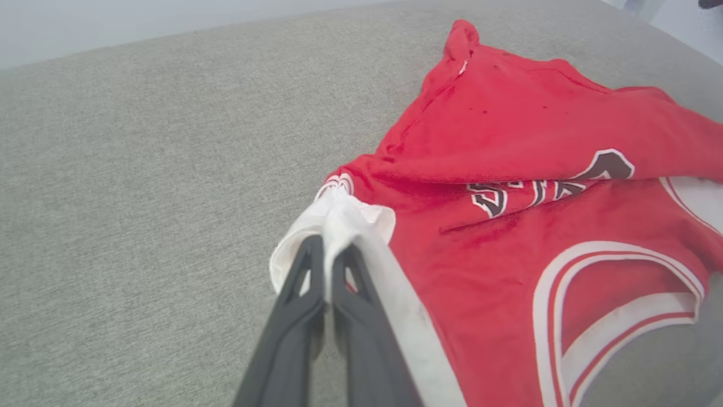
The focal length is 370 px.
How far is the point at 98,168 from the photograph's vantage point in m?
0.24

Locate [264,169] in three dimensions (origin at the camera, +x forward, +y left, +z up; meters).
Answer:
(0.255, 0.068, 0.024)

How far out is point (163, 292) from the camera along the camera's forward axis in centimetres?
19.4

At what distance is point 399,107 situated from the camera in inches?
12.44

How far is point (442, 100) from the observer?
12.77 inches

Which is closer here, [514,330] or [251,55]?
[514,330]

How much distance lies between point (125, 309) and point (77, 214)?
0.08 metres

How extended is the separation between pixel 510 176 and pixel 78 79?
0.38 metres

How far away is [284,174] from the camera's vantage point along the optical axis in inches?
10.03

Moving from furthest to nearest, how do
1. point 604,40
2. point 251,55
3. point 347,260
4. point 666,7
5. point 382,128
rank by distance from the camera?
point 666,7
point 604,40
point 251,55
point 382,128
point 347,260

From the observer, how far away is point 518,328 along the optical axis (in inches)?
7.92

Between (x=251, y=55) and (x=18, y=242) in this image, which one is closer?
(x=18, y=242)

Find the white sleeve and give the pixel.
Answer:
(361, 223)

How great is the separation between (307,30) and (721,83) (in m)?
0.50

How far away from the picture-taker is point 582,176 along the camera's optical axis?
26.1 cm

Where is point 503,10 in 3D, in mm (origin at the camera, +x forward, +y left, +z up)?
(497, -188, 257)

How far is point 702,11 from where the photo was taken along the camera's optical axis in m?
0.93

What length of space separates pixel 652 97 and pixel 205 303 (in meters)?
0.37
